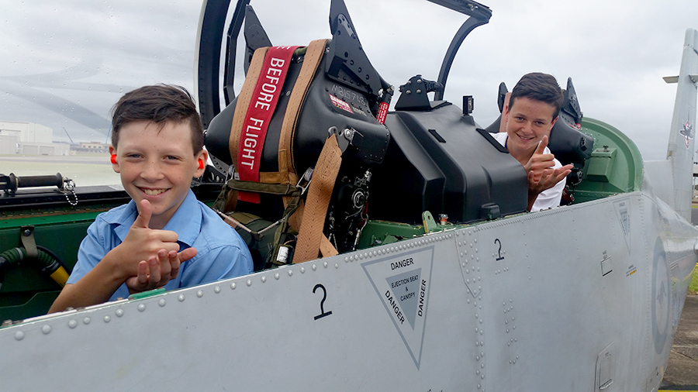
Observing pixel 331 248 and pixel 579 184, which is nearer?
pixel 331 248

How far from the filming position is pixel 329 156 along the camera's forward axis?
3.73 feet

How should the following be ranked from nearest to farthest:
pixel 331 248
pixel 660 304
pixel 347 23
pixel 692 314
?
pixel 331 248, pixel 347 23, pixel 660 304, pixel 692 314

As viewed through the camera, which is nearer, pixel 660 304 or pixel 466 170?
pixel 466 170

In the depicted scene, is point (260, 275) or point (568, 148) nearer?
point (260, 275)

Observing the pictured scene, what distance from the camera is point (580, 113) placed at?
2.97 metres

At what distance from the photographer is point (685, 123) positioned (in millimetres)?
3992

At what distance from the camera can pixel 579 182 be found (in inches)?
106

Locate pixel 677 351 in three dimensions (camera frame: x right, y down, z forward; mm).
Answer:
(3022, 1431, 4004)

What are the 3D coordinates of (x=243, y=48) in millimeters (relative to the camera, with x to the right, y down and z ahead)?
(-540, -753, 2219)

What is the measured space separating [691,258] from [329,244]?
3256 millimetres

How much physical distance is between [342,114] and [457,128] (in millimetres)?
708

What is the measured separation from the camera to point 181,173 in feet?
2.89

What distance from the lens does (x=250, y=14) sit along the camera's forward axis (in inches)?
62.7

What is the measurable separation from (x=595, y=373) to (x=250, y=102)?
1702 millimetres

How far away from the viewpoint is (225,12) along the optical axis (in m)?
2.05

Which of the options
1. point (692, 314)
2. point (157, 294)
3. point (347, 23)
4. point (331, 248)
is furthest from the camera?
point (692, 314)

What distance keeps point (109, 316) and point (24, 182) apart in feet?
4.52

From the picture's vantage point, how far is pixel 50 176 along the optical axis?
1680 millimetres

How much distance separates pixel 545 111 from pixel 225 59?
1.59 m

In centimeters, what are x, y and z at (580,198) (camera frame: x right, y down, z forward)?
(143, 2, 270)

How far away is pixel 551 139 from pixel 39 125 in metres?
2.63

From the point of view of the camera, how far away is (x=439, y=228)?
127 centimetres
